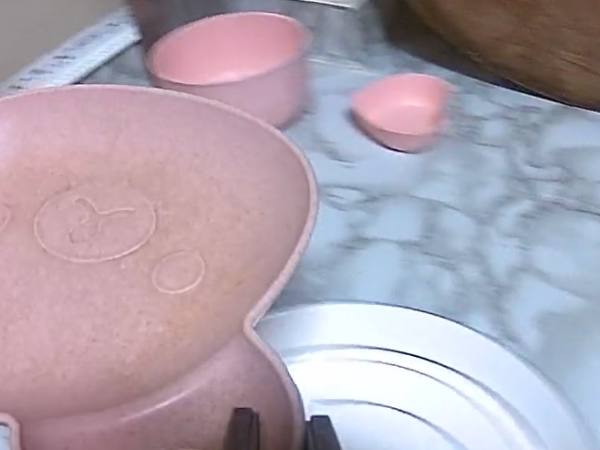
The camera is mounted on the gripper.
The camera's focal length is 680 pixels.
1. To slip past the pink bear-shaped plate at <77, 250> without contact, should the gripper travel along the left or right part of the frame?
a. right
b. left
a.
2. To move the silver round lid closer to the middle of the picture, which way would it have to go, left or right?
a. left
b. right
a.
